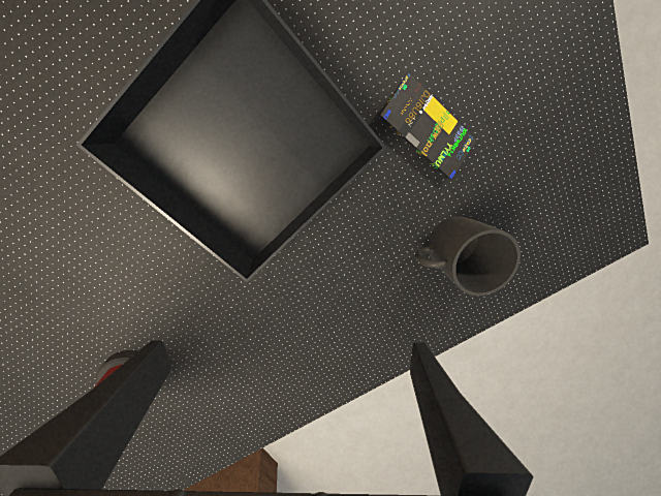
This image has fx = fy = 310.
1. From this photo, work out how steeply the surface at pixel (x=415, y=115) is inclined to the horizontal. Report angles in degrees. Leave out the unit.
16
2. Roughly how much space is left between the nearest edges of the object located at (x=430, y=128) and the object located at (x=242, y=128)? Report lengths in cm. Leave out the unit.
2.8
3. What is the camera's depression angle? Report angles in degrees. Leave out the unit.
69
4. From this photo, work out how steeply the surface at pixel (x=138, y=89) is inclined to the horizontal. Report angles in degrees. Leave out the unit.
90
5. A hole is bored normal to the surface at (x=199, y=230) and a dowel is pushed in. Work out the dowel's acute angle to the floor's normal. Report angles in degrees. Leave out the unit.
90
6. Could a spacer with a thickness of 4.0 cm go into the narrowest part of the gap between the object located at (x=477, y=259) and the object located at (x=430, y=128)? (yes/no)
yes
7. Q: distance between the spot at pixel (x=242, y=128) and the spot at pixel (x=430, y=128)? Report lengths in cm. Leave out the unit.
23.9
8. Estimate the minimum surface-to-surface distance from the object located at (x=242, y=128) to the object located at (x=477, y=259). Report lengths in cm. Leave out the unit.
14.4
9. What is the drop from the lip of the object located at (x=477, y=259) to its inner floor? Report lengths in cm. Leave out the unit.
8.2
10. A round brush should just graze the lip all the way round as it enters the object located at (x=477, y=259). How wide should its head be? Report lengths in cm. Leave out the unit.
8.2
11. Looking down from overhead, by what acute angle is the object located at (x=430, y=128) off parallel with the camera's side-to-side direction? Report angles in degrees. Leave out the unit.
38
